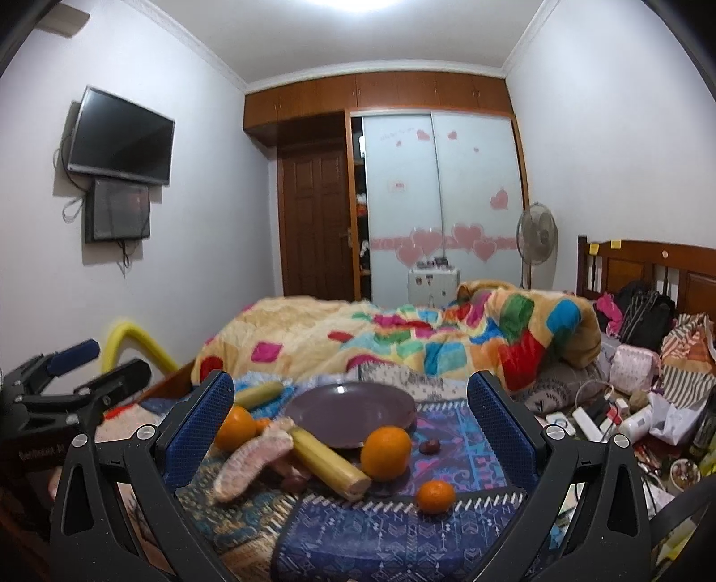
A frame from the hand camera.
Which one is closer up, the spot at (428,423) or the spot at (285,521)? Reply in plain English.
Looking at the spot at (428,423) and the spot at (285,521), what sits nearer the lens is the spot at (285,521).
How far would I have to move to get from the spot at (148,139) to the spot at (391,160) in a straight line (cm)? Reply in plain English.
The distance separating the spot at (148,139) and the spot at (391,160) is roughly 184.7 cm.
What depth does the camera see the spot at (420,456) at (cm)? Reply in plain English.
The distance between the lens and the spot at (420,456) is 29.0 cm.
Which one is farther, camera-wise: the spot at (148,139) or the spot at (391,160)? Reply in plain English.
Seen from the camera, of the spot at (148,139) and the spot at (391,160) the further one is the spot at (391,160).
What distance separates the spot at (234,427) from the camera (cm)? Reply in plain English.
The range from the camera to the spot at (234,427) is 29.7 cm.
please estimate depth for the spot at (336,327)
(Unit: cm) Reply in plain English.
As far as I can tell, the spot at (336,327) is 93.2 cm from the camera.
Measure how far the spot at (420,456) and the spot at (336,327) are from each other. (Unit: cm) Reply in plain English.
Straight-line distance, the spot at (420,456) to the spot at (336,327): 66.2 cm.
